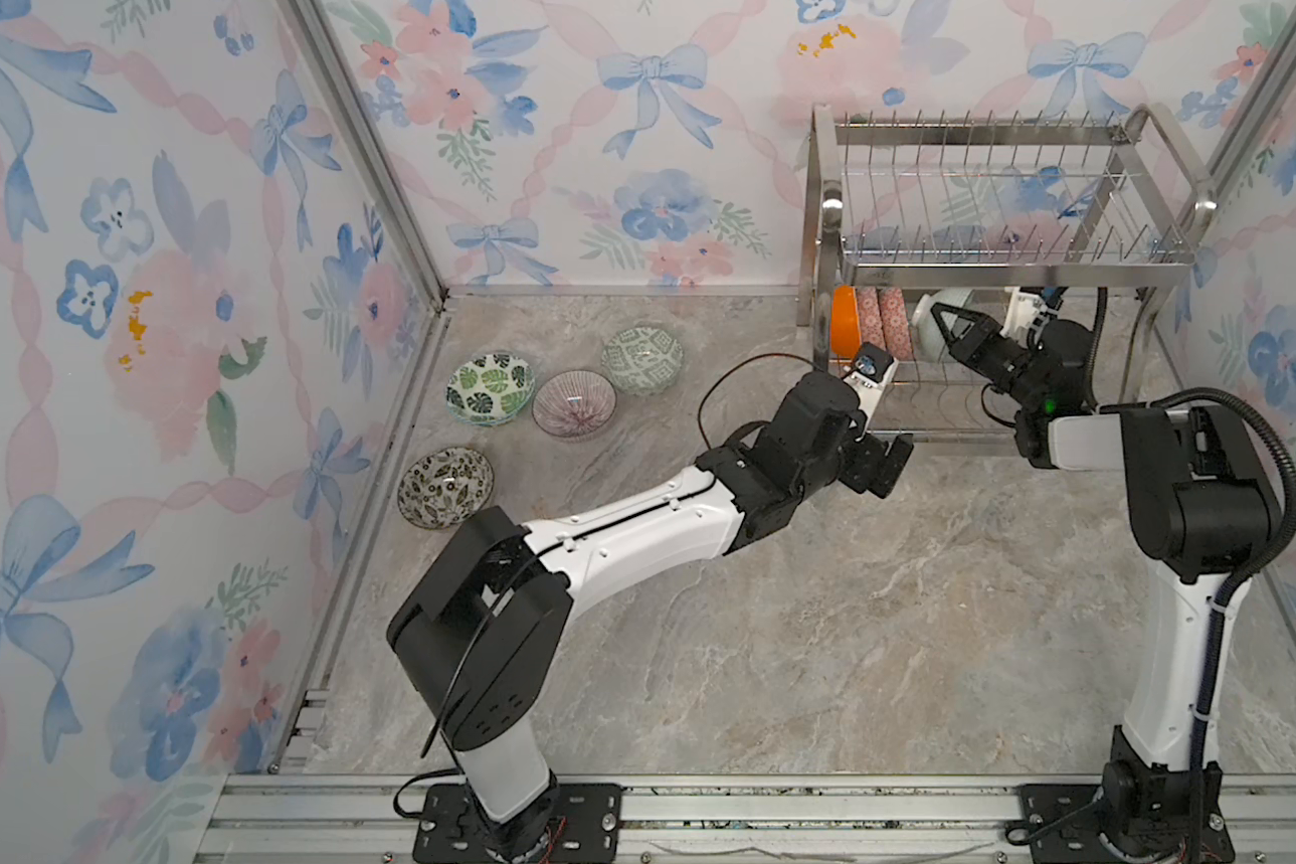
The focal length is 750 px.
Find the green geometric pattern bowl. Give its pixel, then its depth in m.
(636, 359), 1.118 m
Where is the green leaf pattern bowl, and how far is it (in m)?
(488, 388), 1.084 m
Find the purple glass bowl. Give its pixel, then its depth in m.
(573, 402), 1.066 m
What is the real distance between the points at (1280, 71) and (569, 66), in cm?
90.0
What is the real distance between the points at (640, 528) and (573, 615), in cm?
7.5
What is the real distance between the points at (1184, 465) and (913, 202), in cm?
63.4
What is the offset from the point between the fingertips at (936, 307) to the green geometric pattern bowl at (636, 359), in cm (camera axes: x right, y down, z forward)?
-41.9, 6.9, 11.0
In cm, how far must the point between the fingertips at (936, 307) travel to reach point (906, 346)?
7.0
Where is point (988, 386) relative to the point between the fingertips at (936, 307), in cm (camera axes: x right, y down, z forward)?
5.0, 10.5, -6.5
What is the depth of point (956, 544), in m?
0.953
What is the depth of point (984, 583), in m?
0.920
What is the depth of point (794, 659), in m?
0.864
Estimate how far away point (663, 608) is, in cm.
90.2
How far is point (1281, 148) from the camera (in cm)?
98.4
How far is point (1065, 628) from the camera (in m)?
0.887
